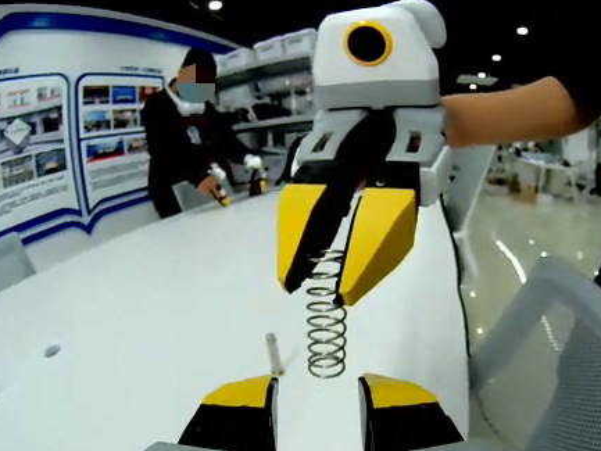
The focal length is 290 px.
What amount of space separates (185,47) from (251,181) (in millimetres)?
2141

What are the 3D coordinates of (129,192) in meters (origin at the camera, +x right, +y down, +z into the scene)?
(-1.481, -0.302, 2.234)

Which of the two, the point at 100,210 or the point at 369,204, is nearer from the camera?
the point at 369,204

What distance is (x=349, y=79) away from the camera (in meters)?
0.159

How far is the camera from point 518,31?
277.0cm

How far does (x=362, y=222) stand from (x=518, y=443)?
276 millimetres

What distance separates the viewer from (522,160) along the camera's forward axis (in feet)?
13.251

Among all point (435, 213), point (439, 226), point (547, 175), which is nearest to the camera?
point (439, 226)

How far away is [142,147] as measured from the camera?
2303 mm

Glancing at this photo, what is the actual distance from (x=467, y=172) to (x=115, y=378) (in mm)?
1299

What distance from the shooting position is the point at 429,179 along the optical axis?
12.1cm

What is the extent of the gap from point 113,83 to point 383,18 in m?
2.634

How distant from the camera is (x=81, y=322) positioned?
1.420 feet

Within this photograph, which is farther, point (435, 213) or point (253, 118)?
point (253, 118)

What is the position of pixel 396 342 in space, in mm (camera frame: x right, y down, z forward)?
(129, 158, 361)

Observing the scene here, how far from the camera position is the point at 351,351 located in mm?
354

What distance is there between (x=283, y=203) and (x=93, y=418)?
35.7 centimetres

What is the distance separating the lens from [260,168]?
63.67 inches

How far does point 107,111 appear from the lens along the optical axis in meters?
1.903

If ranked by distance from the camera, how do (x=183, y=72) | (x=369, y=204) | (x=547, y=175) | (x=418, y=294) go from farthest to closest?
(x=547, y=175) > (x=183, y=72) > (x=418, y=294) > (x=369, y=204)

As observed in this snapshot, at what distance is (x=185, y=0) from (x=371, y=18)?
347.9cm

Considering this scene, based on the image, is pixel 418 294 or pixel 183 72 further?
pixel 183 72

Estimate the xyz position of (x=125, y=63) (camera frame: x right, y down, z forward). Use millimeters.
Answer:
(-1541, -1438, 1956)
